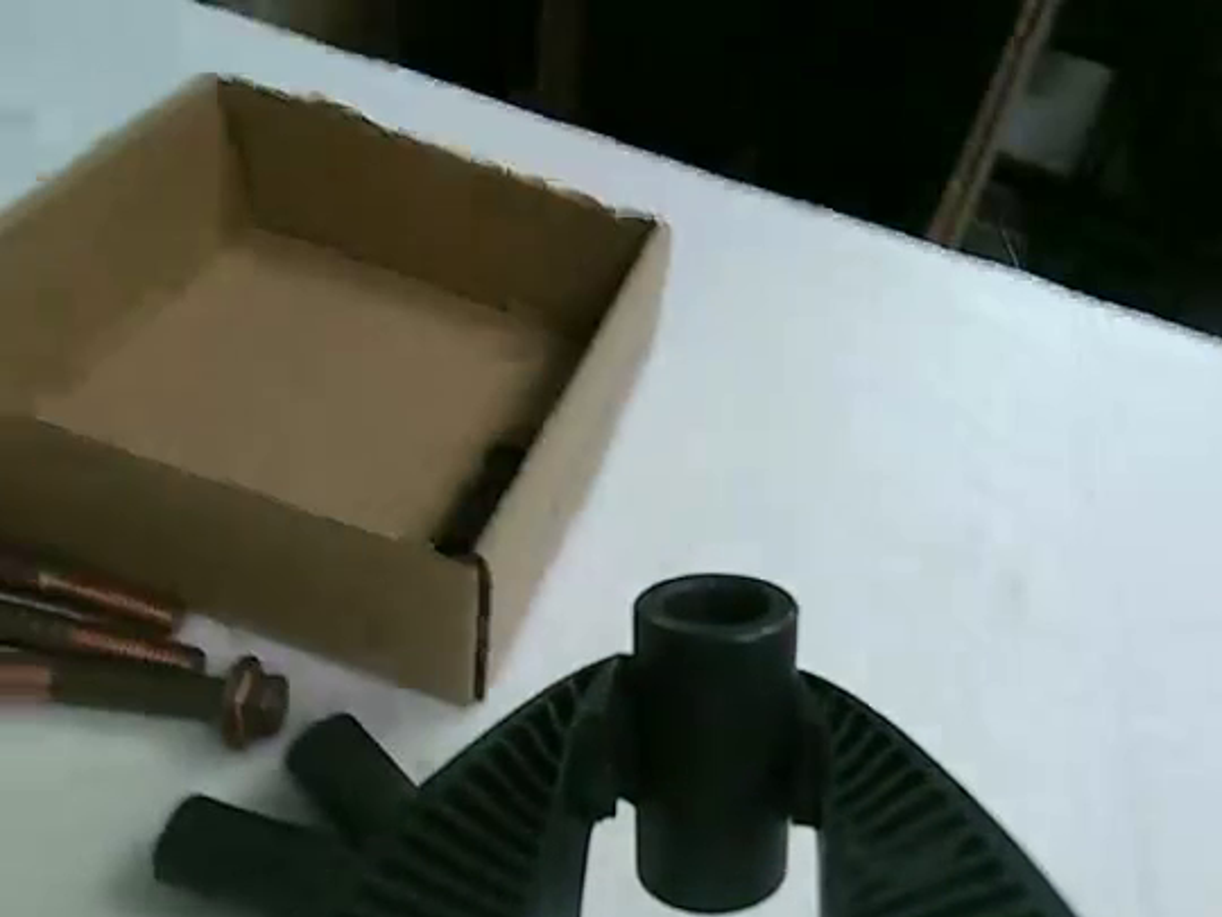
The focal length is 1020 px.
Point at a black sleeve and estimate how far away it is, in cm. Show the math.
Location: (713, 725)
Endpoints: (714, 913), (723, 576)
Size in the image = sqrt((723 - 714)^2 + (913 - 576)^2) = 337 px
Actual size ≈ 4.1 cm
Distance from the camera = focal length * actual size / size in the image = 1020 * 4.1 / 337 = 12.4 cm
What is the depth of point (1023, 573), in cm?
32.8
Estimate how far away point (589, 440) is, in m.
0.289
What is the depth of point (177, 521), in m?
0.236
